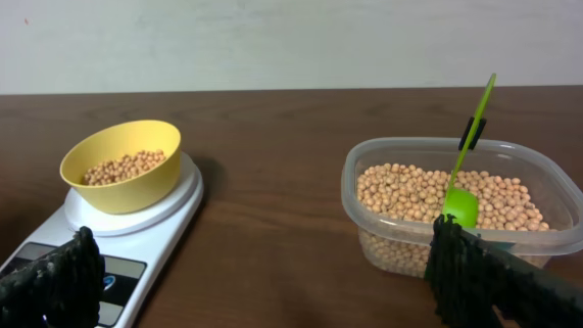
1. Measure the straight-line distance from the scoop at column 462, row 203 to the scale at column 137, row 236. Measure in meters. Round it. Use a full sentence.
The scale at column 137, row 236 lies at a distance from the scoop at column 462, row 203 of about 0.28 m.
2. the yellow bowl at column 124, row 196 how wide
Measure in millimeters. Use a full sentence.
To grasp the yellow bowl at column 124, row 196, the gripper must open about 110 mm.
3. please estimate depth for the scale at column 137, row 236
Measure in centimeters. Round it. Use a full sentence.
In camera coordinates, the scale at column 137, row 236 has a depth of 31 cm.
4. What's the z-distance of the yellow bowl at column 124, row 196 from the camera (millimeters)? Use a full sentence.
The distance between the lens and the yellow bowl at column 124, row 196 is 297 mm.
